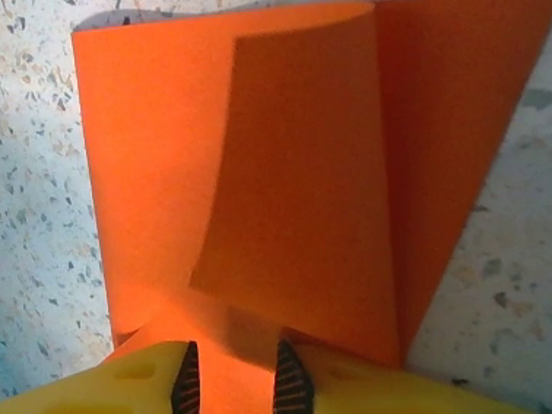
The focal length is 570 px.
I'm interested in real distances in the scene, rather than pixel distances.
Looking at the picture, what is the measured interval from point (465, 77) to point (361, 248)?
0.026 m

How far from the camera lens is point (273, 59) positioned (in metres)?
0.076

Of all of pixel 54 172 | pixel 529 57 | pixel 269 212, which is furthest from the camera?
pixel 54 172

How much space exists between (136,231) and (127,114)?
0.022 metres

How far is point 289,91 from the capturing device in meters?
0.076

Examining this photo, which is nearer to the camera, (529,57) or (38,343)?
(529,57)

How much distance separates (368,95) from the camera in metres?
0.071

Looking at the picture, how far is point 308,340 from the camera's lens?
3.51 inches

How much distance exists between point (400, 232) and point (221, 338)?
0.131 ft

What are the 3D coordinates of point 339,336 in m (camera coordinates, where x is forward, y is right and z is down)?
(0.086, 0.009, 0.019)

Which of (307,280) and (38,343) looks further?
(38,343)

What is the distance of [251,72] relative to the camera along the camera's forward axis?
0.259ft

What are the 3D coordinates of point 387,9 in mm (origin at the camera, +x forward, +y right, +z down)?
(68, 13, -24)

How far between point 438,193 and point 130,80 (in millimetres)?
53

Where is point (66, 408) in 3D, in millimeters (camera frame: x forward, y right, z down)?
(70, -26, 25)

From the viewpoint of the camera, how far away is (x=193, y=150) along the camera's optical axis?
90 mm

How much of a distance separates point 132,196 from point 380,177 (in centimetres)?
4.7

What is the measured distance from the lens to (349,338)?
0.279 feet

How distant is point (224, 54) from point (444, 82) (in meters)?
0.032

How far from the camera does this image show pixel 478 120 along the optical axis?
67 millimetres

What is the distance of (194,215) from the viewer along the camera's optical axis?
9.4 cm

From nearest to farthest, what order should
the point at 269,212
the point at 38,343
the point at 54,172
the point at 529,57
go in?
the point at 529,57 < the point at 269,212 < the point at 54,172 < the point at 38,343

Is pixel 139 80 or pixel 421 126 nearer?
pixel 421 126
